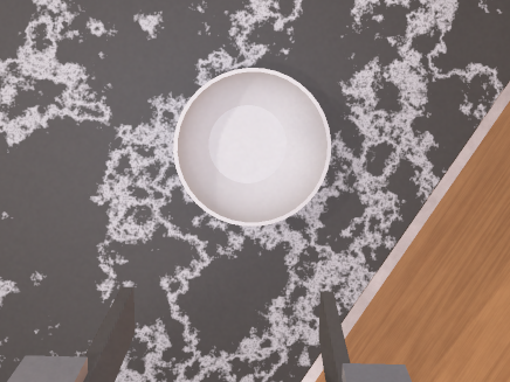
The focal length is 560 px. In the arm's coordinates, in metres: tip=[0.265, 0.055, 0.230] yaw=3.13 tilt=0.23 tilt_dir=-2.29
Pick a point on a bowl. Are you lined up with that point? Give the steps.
Bowl: at (252, 146)
Going straight down, the gripper lands at: (198, 187)
Gap right in the picture ≈ 0.044 m
Gap up in the picture ≈ 0.031 m
Picture right, in the arm's axes = (cos(yaw), sin(yaw)) = (cos(3.13), sin(3.13)) = (-1.000, 0.012)
Picture up, in the arm's axes = (-sin(yaw), cos(yaw)) = (-0.012, -1.000)
Move = gap right × picture right + gap up × picture up = 0.044 × (-1.000, 0.012) + 0.031 × (-0.012, -1.000) = (-0.044, -0.030) m
New position = tip + move = (0.265, 0.055) + (-0.044, -0.030) = (0.221, 0.025) m
Distance to move = √((-0.044)² + (-0.030)²) = 0.053 m
Lined up (within 0.02 m)? 0.053 ≥ 0.02, so no
